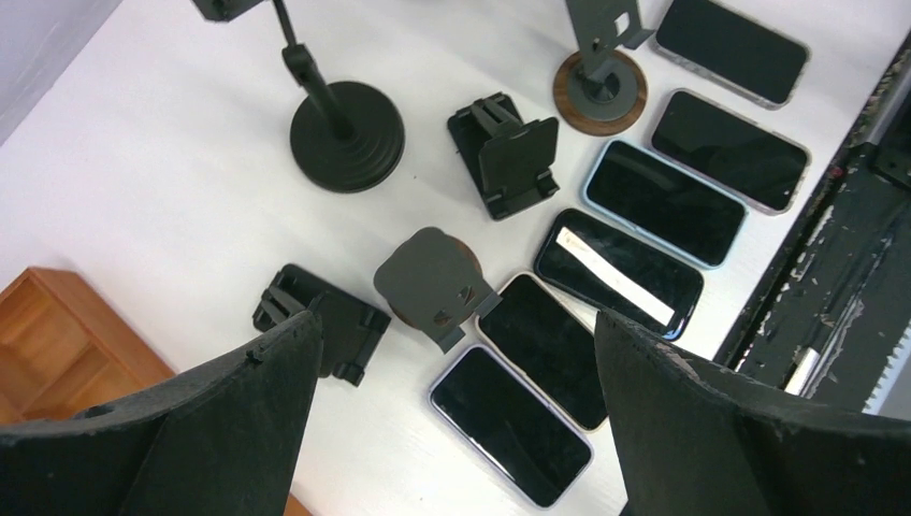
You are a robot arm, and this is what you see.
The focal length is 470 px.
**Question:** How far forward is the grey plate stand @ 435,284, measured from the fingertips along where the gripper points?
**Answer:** ~5.5 inches

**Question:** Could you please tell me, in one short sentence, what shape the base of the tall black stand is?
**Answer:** The base of the tall black stand is round.

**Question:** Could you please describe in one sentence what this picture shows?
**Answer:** A view from above, between two dark gripper fingers, shows several smartphones with dark screens and several dark phone stands on a white surface, with part of a wooden box at the left.

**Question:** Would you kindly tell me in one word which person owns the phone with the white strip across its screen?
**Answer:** Unknown

